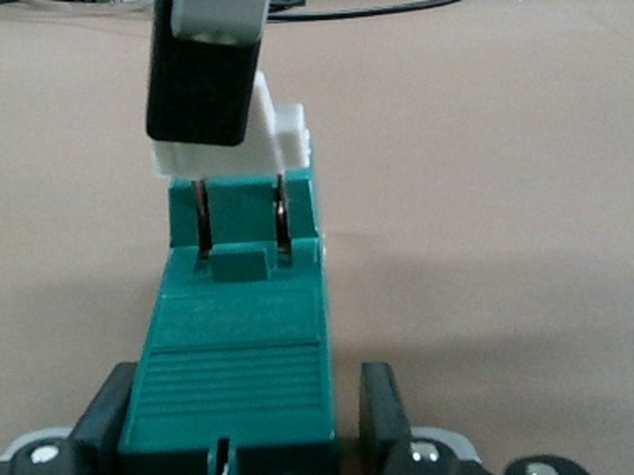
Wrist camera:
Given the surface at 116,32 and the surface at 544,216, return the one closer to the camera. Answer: surface at 544,216
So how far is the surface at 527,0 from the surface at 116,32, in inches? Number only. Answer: 13.2
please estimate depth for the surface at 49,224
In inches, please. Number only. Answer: 10.1
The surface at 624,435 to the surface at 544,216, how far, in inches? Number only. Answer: 4.0
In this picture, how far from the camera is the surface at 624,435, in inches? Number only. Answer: 6.3
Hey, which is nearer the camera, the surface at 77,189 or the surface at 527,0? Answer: surface at 77,189
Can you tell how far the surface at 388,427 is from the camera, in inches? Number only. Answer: 5.2
